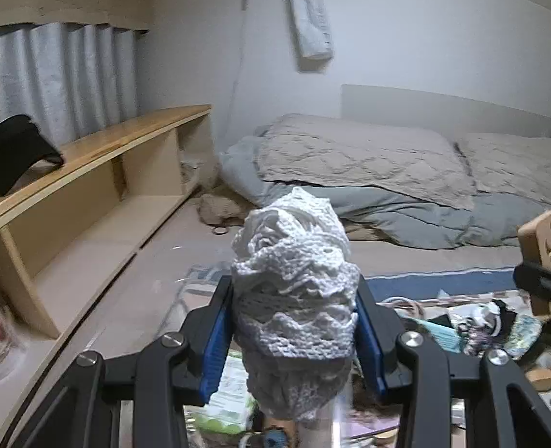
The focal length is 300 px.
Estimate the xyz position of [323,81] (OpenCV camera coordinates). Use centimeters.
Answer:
(18.6, -56.3, 107.1)

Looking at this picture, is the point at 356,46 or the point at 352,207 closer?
the point at 352,207

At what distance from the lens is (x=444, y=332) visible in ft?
1.246

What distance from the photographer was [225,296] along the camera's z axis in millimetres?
103

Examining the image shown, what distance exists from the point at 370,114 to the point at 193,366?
1.203 meters

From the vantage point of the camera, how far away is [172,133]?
905mm

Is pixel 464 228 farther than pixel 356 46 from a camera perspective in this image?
No

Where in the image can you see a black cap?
[14,152]

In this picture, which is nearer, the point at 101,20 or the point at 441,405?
the point at 441,405

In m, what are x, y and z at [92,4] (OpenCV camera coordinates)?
(-0.635, -0.722, 0.647)

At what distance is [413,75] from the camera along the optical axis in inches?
39.20

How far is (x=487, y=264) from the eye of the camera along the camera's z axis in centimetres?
66.0

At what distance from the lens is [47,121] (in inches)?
24.65

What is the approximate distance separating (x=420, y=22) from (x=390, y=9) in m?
0.135

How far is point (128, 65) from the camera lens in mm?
980

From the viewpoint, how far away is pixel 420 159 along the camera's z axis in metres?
0.795

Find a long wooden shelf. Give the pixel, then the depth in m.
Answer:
(99,176), 0.869 m

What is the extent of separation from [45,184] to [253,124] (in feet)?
3.019

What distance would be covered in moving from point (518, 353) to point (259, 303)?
506 millimetres
